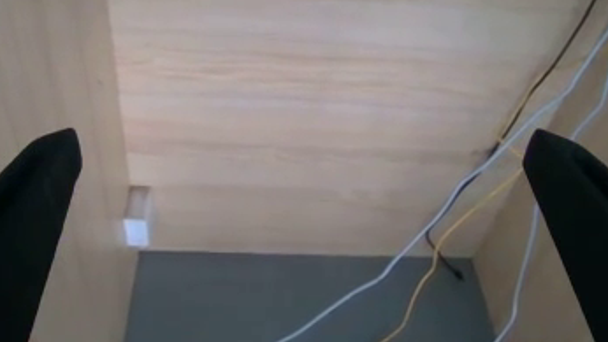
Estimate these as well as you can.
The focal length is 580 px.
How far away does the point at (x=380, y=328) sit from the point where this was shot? approximately 118.6 cm
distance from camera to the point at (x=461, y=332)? approximately 121.0 cm
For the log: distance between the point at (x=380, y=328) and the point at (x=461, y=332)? approximately 16.6 cm
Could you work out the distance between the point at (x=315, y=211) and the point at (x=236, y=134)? approximately 26.1 cm
